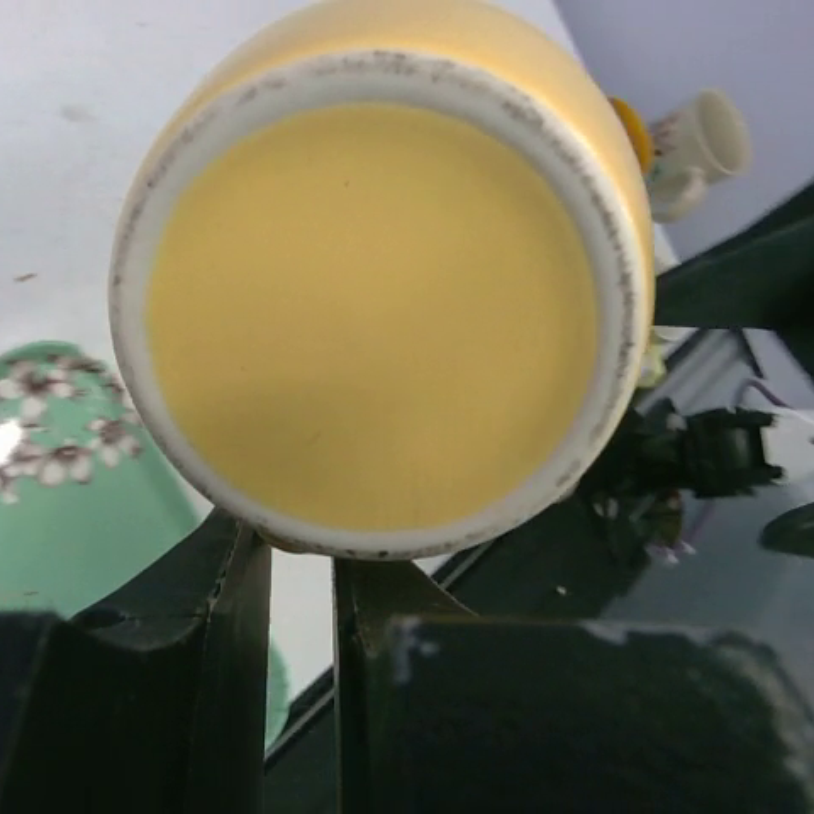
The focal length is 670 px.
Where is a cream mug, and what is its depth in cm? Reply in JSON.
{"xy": [384, 262], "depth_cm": 7.2}
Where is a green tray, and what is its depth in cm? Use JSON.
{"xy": [7, 487], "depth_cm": 40.2}
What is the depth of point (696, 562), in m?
0.738
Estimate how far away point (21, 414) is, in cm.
41.3
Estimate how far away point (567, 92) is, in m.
0.070
